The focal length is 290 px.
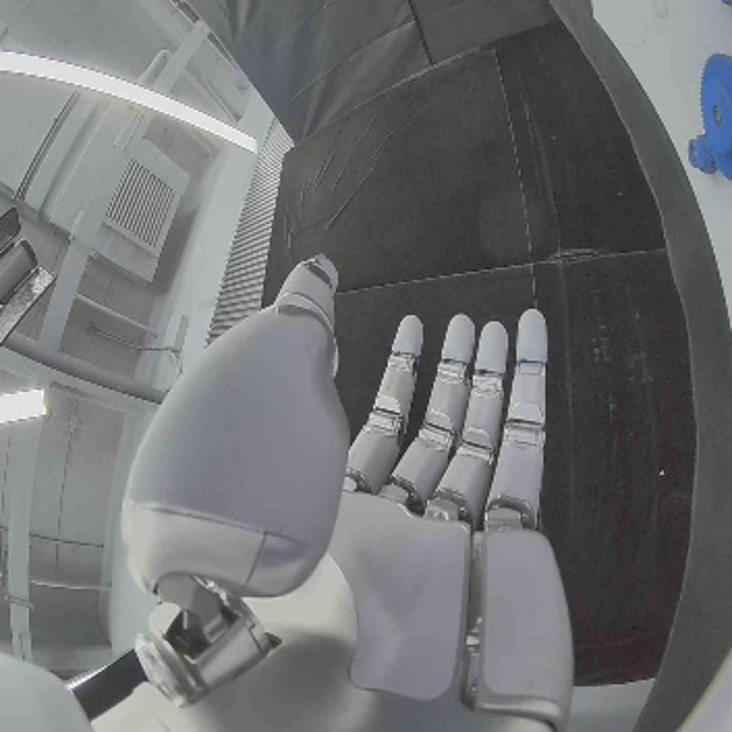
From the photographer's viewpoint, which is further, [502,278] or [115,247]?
[115,247]

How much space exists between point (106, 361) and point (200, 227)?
117.1 cm

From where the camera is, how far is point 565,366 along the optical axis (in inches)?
22.08

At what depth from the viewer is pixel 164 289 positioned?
6.019 ft

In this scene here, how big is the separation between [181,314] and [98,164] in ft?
3.60

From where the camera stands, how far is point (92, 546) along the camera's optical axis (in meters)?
1.34

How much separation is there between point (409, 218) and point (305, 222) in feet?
1.74

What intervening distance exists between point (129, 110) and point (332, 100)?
164.7 cm

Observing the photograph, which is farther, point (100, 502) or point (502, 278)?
point (100, 502)

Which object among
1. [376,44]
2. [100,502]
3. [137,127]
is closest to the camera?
[376,44]

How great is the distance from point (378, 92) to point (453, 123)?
0.49 m

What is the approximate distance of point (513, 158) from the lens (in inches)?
26.87

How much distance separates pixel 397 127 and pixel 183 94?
1997 millimetres

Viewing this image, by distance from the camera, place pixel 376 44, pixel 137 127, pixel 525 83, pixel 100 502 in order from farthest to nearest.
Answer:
1. pixel 100 502
2. pixel 137 127
3. pixel 376 44
4. pixel 525 83

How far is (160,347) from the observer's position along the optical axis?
5.651ft

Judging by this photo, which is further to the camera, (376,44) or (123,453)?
(123,453)

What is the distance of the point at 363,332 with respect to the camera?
2.893ft

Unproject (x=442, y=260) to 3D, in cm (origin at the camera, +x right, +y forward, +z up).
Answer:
(22.4, 77.4, 23.7)

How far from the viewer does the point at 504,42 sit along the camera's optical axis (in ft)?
2.31

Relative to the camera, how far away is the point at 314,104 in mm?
1169

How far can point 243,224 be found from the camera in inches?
60.80

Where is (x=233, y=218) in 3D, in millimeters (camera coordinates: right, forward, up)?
(-889, 1653, 797)

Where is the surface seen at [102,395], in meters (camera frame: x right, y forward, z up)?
(-1.626, 1.267, -0.200)
